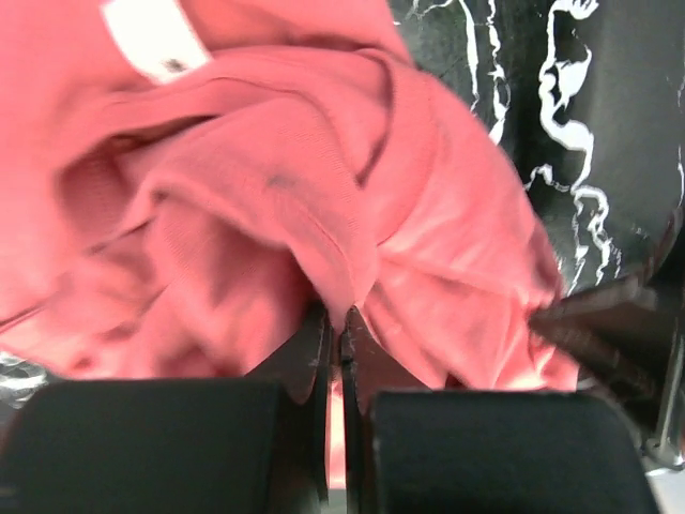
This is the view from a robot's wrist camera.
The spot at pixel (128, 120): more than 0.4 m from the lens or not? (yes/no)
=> no
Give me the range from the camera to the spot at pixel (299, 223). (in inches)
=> ~4.7 in
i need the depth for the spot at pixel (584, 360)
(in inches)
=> ~7.6 in
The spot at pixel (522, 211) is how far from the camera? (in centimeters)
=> ~17.2 cm
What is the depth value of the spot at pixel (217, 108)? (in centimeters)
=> ~14.4 cm
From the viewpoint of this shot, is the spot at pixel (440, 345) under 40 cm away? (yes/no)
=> yes
